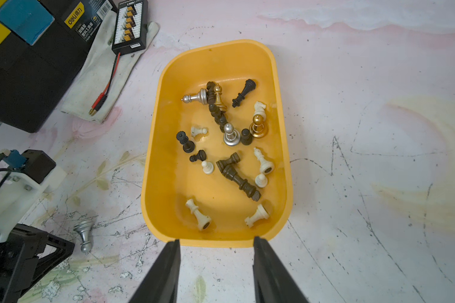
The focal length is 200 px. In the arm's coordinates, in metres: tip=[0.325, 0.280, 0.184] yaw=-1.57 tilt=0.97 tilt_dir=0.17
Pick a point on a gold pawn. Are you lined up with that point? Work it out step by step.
Gold pawn: at (259, 129)
Where the gripper would land if lowered vertically: (240, 251)
Error right in the image ~ 0.028 m
Error up in the image ~ 0.138 m
Image right, in the arm's axes = (cos(yaw), sin(yaw)) = (cos(-1.57), sin(-1.57)) = (0.001, -1.000)
Image up, in the arm's axes = (-sin(yaw), cos(yaw)) = (1.000, 0.001)
Move = error right * image right + error up * image up = 0.028 * (0.001, -1.000) + 0.138 * (1.000, 0.001) = (0.138, -0.028) m
Goal = tip + move = (0.325, 0.280) + (0.138, -0.028) = (0.463, 0.252) m
Distance to move = sqrt(0.138**2 + (-0.028)**2) = 0.141 m
Lined up (within 0.02 m)? 0.141 >= 0.02, so no
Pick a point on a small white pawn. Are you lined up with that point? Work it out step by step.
Small white pawn: at (203, 219)
Where the gripper would land if lowered vertically: (240, 251)
Error right in the image ~ -0.050 m
Error up in the image ~ 0.032 m
Image right, in the arm's axes = (cos(yaw), sin(yaw)) = (cos(-1.57), sin(-1.57)) = (0.001, -1.000)
Image up, in the arm's axes = (-sin(yaw), cos(yaw)) = (1.000, 0.001)
Move = error right * image right + error up * image up = -0.050 * (0.001, -1.000) + 0.032 * (1.000, 0.001) = (0.032, 0.050) m
Goal = tip + move = (0.325, 0.280) + (0.032, 0.050) = (0.357, 0.330) m
Distance to move = sqrt(0.032**2 + 0.050**2) = 0.059 m
Lined up (within 0.02 m)? 0.059 >= 0.02, so no
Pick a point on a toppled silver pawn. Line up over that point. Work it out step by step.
Toppled silver pawn: at (82, 227)
Where the gripper would land if lowered vertically: (240, 251)
Error right in the image ~ -0.246 m
Error up in the image ~ 0.025 m
Image right, in the arm's axes = (cos(yaw), sin(yaw)) = (cos(-1.57), sin(-1.57)) = (0.001, -1.000)
Image up, in the arm's axes = (-sin(yaw), cos(yaw)) = (1.000, 0.001)
Move = error right * image right + error up * image up = -0.246 * (0.001, -1.000) + 0.025 * (1.000, 0.001) = (0.025, 0.246) m
Goal = tip + move = (0.325, 0.280) + (0.025, 0.246) = (0.350, 0.526) m
Distance to move = sqrt(0.025**2 + 0.246**2) = 0.247 m
Already lined up (within 0.02 m)? 0.247 >= 0.02, so no
